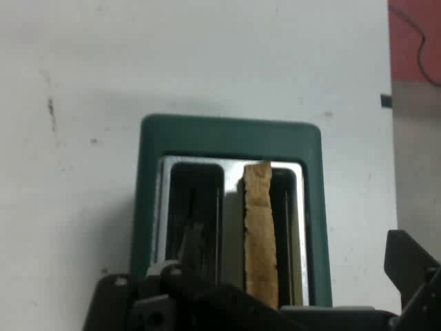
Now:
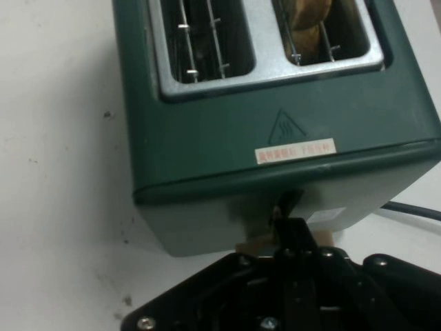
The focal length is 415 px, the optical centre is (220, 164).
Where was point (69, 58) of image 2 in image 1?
[84, 208]
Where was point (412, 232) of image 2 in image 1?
out of view
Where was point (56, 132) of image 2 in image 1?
[58, 278]
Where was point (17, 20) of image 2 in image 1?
[46, 161]
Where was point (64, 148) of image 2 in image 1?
[61, 296]
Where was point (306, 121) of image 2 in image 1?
out of view
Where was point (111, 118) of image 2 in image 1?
[107, 275]
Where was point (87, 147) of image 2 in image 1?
[80, 299]
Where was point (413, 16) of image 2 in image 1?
[380, 230]
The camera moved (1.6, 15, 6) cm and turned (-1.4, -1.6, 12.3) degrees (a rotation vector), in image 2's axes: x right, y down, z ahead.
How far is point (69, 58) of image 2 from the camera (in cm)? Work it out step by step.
Match in image 1: (84, 208)
Lens distortion: small
Without the rotation = (84, 208) rotated by (1.4, 1.6, -12.3) degrees = (108, 224)
Disparity in y = 224 - 58 = 166 px
Pixels from centre = 224 - 164 = 60 px
Depth = (focal length * move down - pixels from centre * move ahead) / disparity = (415 * 15 - 60 * 6) / 166 = (6225 - 360) / 166 = 5865 / 166 = 35.3 cm
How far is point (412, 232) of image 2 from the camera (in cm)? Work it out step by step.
Match in image 1: out of view, so can't triangulate
Depth: about 30.7 cm
